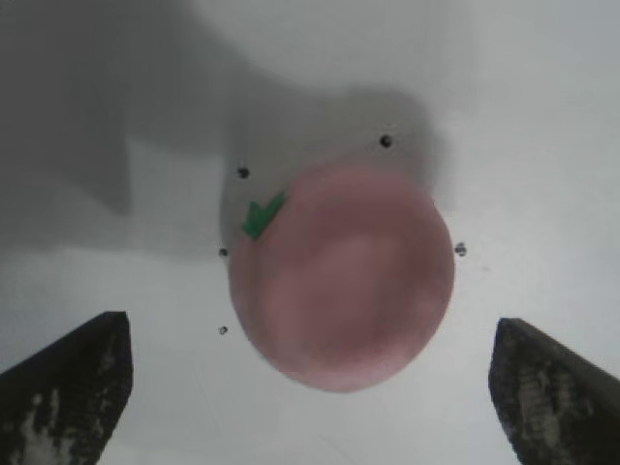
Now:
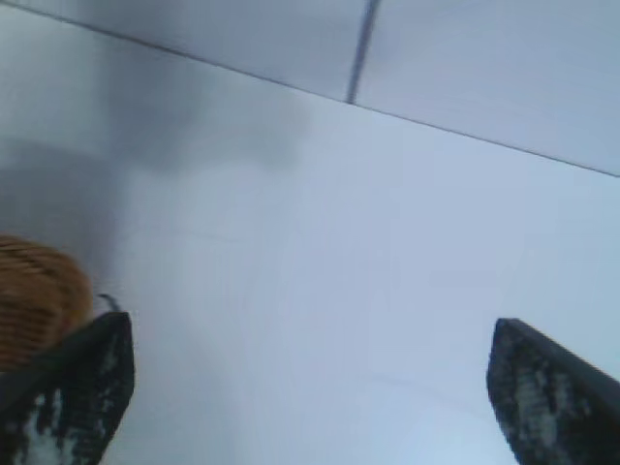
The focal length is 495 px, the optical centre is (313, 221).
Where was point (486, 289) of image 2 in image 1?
out of view
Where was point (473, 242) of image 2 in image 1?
out of view
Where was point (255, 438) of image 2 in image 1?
out of view
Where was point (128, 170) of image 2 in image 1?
out of view
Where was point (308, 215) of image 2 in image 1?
out of view
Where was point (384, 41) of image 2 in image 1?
out of view
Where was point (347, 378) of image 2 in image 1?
out of view
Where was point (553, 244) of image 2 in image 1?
out of view
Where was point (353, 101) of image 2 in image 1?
out of view
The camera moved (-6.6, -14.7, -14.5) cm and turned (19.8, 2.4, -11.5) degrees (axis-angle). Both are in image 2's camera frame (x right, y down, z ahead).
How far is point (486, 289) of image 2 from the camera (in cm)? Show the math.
Same point in image 1: out of view, so can't triangulate
Estimated depth ≈ 33.1 cm
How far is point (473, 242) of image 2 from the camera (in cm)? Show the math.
Same point in image 1: out of view, so can't triangulate
Estimated depth ≈ 33.5 cm
